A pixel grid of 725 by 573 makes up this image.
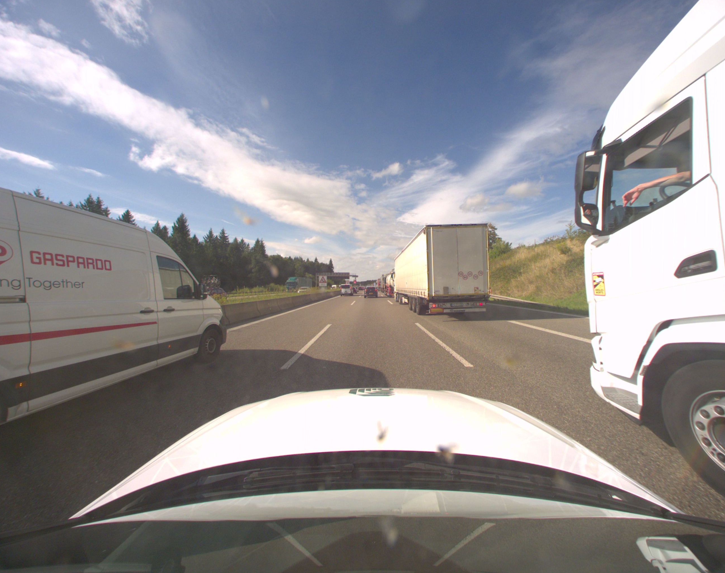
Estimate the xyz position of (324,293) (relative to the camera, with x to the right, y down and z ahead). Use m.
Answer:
(-5.28, 0.89, 39.29)

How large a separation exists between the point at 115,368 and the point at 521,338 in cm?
865

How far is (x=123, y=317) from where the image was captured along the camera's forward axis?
12.5ft

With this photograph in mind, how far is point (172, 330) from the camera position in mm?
4687

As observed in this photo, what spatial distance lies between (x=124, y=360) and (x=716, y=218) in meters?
6.14

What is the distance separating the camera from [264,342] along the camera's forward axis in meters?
7.73

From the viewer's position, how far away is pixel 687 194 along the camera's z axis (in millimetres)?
1961

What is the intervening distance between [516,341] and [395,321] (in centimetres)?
530

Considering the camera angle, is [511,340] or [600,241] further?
[511,340]

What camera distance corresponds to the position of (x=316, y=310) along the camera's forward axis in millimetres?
18399

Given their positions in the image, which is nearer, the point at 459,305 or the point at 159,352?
the point at 159,352

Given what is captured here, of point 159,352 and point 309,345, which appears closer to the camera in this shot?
point 159,352

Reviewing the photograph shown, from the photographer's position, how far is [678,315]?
2.08m

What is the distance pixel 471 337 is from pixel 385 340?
98.2 inches

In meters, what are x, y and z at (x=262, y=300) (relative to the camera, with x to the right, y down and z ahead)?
(-6.10, 0.84, 17.04)

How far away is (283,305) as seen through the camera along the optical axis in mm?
20601

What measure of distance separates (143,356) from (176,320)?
893 millimetres

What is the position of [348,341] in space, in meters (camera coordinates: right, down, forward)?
(-0.37, 1.50, 7.56)

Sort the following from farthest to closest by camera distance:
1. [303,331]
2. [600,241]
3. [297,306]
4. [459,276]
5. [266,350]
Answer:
1. [297,306]
2. [459,276]
3. [303,331]
4. [266,350]
5. [600,241]

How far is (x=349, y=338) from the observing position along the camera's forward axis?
314 inches

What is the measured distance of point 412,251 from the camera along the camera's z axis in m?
14.7

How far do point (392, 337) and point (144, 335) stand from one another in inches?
225

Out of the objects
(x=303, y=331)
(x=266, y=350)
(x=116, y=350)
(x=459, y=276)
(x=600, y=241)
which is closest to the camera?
(x=600, y=241)
